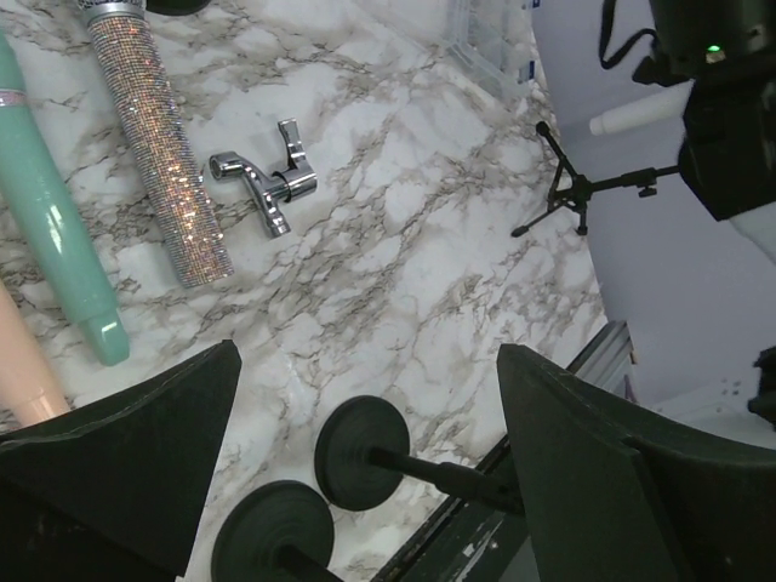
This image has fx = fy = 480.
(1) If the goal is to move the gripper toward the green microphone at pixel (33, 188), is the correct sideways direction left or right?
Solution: Left.
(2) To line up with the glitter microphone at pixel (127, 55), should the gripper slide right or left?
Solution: Left.
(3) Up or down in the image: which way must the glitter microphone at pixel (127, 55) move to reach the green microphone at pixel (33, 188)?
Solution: Down.
